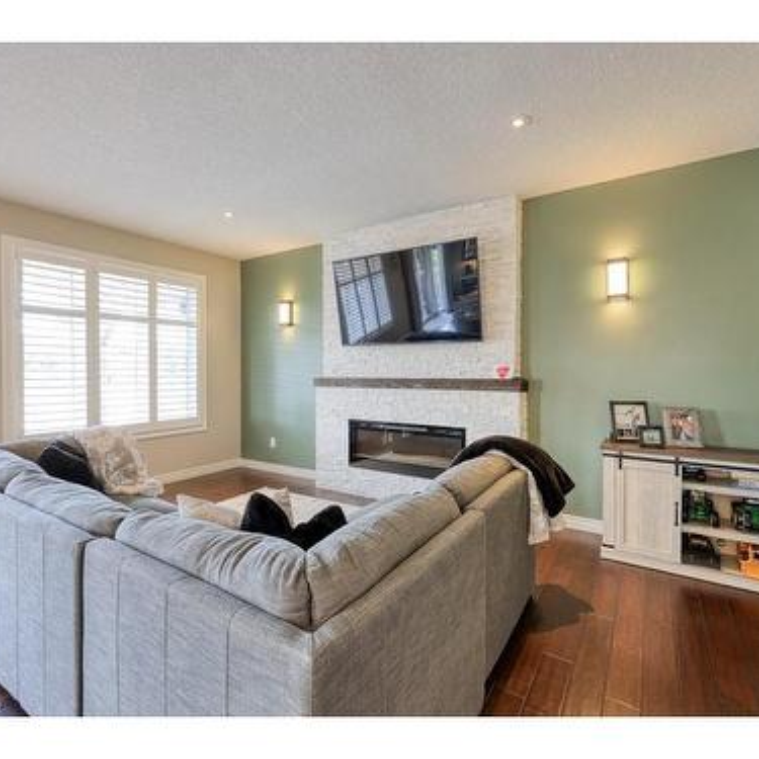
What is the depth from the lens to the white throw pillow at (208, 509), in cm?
152.4
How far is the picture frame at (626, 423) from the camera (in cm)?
324.8
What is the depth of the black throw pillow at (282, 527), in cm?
141.7
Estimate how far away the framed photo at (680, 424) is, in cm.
306.1
